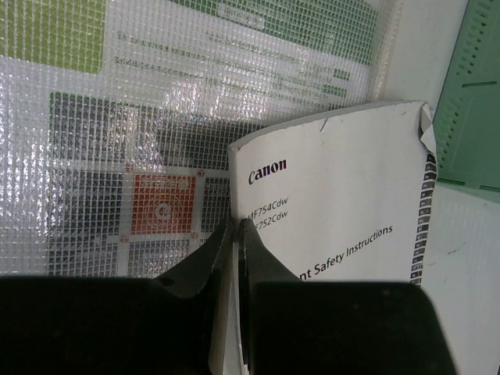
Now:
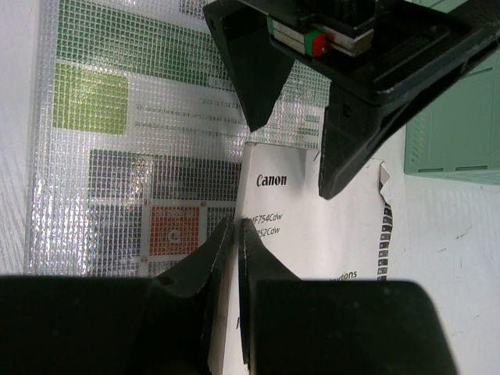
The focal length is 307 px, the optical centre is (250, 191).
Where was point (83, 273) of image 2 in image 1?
[44, 256]
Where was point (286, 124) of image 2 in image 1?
[309, 79]
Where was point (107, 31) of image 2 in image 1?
out of view
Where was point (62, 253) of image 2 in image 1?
[14, 231]
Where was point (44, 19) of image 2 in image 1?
out of view
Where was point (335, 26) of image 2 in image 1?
moved
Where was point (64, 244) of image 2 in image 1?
[16, 219]
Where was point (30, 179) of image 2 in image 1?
out of view
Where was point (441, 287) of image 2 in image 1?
hidden
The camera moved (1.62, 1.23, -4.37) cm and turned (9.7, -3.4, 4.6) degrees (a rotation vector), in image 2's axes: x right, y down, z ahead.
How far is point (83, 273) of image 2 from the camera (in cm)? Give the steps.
Same point in image 1: (44, 256)
Lens distortion: small
Corrected for the turn = (44, 256) rotated by (-9.7, 3.4, -4.6) degrees = (67, 326)
Parallax in y = 326 − 273 = 53 px
Pixels from centre = 326 − 191 = 135 px
Depth = (focal length × move down − pixels from centre × move ahead) ÷ parallax = (307 × 1.23 − 135 × (-4.37)) ÷ 53 = (377.61 − (-589.95)) ÷ 53 = 967.56 ÷ 53 = 18.3 cm
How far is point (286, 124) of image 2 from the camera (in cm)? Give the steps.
Same point in image 1: (309, 79)
Lens distortion: small
Corrected for the turn = (309, 79) rotated by (-9.7, 3.4, -4.6) degrees = (318, 129)
Parallax in x = 318 − 286 = 32 px
Pixels from centre = 318 − 250 = 68 px
Depth = (focal length × move right − pixels from centre × move ahead) ÷ parallax = (307 × 1.62 − 68 × (-4.37)) ÷ 32 = (497.34 − (-297.16)) ÷ 32 = 794.5 ÷ 32 = 24.8 cm
